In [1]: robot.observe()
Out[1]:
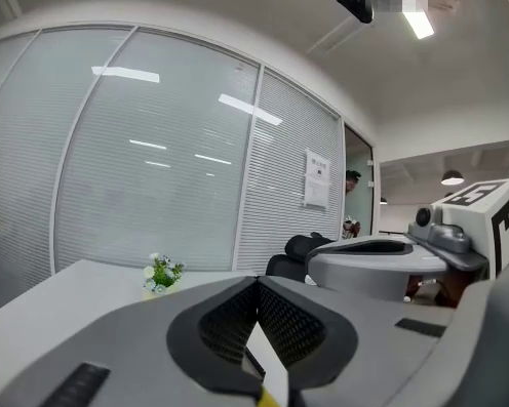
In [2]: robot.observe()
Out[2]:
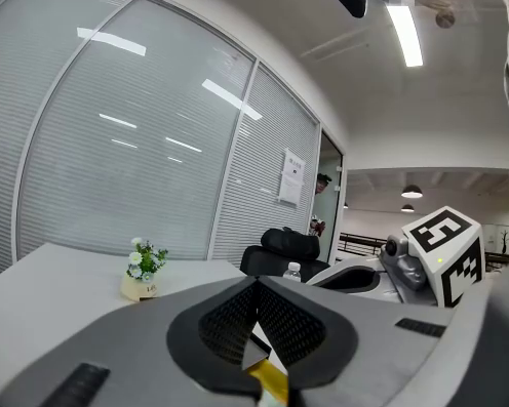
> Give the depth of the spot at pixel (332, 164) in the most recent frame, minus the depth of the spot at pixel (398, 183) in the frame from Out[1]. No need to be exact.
-866 mm
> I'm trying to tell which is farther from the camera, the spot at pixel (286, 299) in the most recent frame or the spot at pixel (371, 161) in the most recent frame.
the spot at pixel (371, 161) in the most recent frame
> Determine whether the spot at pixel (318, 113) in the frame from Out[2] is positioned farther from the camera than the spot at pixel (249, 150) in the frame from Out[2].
yes
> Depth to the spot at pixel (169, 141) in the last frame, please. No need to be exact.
741 mm
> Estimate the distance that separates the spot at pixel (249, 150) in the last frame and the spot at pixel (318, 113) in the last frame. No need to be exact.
1230 mm
